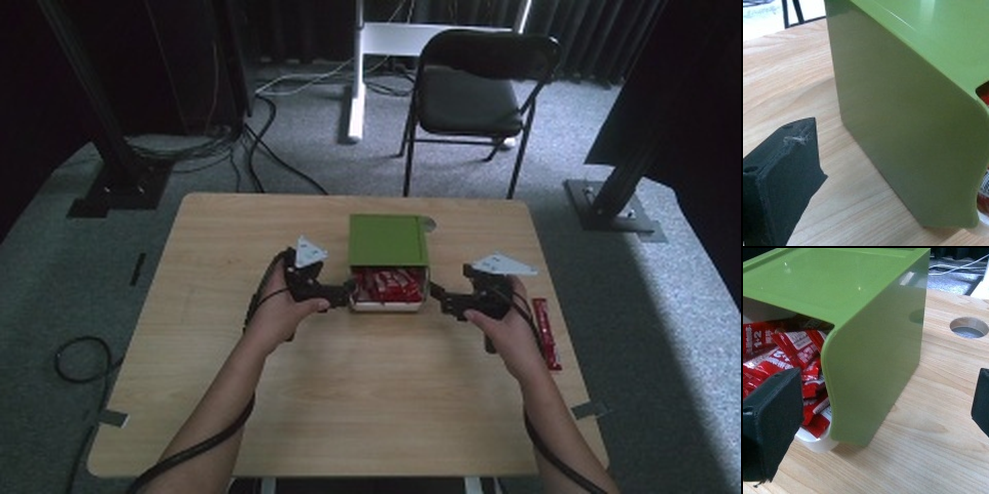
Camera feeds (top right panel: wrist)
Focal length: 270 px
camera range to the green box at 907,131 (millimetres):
135
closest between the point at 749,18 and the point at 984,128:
point at 984,128
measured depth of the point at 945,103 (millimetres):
88
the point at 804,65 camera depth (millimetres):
307
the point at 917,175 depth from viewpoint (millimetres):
154
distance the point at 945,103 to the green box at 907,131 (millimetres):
48
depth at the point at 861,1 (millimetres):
125
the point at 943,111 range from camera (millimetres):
91
